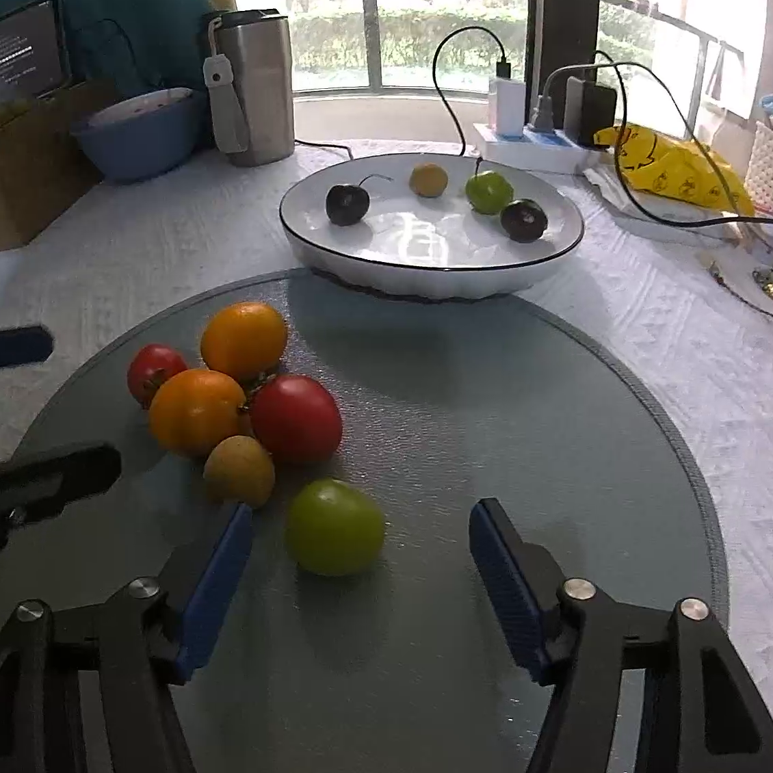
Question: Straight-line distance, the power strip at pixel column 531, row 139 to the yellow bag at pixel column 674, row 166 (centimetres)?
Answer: 14

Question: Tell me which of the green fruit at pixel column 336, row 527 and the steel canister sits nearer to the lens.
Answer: green fruit

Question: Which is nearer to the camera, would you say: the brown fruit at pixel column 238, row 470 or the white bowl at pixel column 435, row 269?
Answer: brown fruit

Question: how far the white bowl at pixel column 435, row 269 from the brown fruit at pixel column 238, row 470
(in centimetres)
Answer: 11

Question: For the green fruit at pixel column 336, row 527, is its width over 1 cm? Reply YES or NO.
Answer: YES

